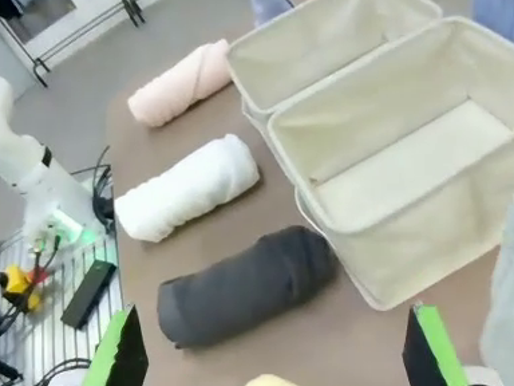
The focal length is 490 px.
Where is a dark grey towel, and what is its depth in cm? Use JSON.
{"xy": [208, 306], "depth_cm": 51.7}
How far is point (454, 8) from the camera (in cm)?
230.5
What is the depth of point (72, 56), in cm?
434.7
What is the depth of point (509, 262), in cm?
30.8
